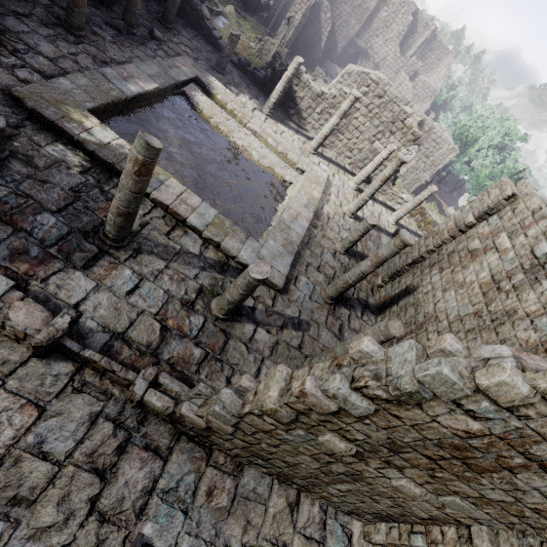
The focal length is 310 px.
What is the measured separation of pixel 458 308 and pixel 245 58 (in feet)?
62.6

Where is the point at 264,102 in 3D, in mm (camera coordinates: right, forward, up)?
(-513, 19431, 10504)

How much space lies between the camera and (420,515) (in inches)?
249

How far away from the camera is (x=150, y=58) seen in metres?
14.5

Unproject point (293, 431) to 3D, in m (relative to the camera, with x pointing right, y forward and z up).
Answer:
(0.35, 5.45, -2.79)

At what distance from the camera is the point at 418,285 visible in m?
12.6

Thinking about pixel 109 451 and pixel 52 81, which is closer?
pixel 109 451

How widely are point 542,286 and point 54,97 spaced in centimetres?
1486

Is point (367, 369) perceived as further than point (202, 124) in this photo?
No

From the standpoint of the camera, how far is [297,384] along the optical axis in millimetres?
4577

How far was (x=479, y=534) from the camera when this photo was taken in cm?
563

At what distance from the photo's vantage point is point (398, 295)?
13.4 metres

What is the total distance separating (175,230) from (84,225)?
243 cm

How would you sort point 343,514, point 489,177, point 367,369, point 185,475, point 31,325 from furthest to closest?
1. point 489,177
2. point 343,514
3. point 185,475
4. point 31,325
5. point 367,369

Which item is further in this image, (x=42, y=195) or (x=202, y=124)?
(x=202, y=124)

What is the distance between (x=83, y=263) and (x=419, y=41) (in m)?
59.6

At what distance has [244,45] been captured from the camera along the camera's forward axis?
96.1 feet

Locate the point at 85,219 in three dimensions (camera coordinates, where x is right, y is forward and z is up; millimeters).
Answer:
(-4869, 8239, 1381)

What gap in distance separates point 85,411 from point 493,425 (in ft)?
22.4

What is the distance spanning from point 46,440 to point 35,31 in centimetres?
1328

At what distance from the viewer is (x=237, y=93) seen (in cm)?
1793

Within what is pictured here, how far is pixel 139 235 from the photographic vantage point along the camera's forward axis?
8941 millimetres

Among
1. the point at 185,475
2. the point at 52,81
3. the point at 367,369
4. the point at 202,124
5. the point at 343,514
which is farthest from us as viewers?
the point at 202,124
